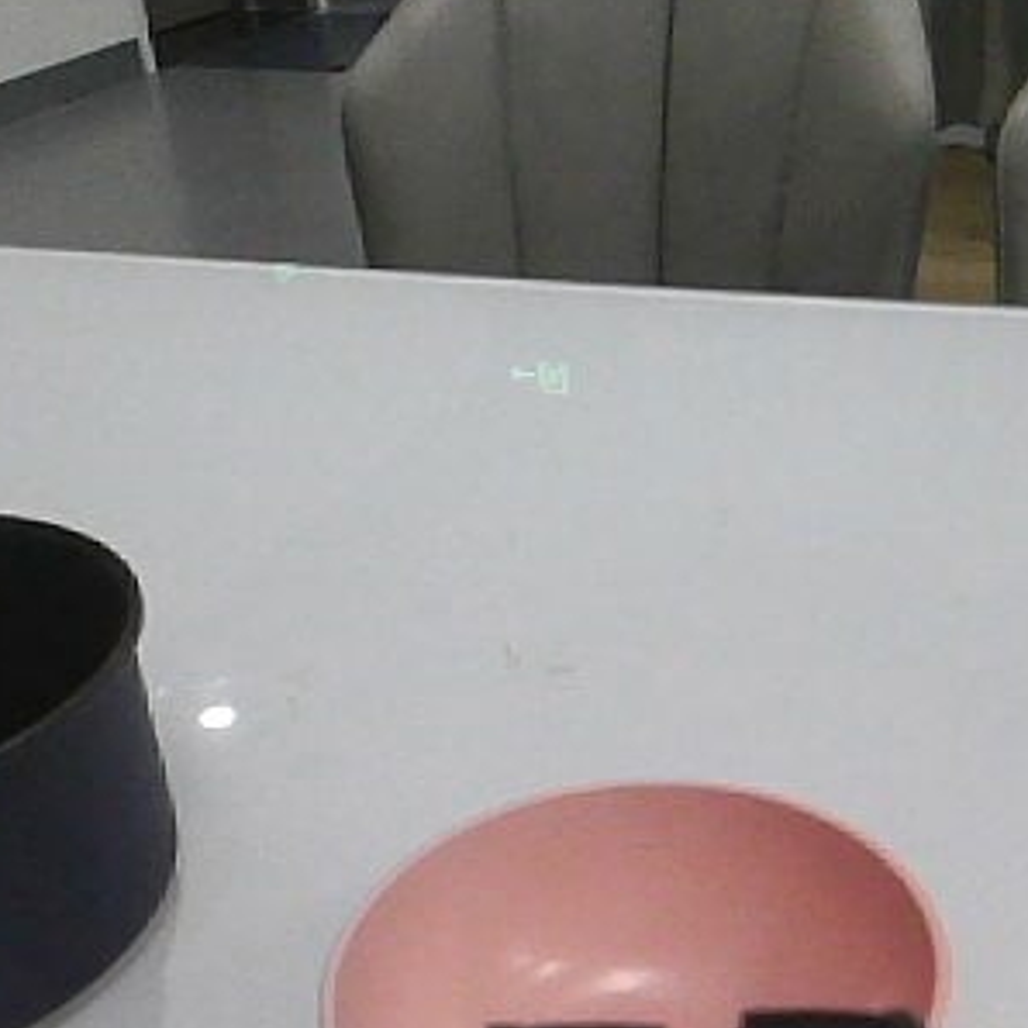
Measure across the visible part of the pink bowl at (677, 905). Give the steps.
Real span: about 13.6 cm
Opposite edges: (324, 1001), (937, 921)
Span in pixels = sqrt((937 - 324)^2 + (1001 - 921)^2) = 618 px
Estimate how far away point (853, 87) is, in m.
1.224
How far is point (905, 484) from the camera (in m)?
0.707
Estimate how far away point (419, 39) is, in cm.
131.7
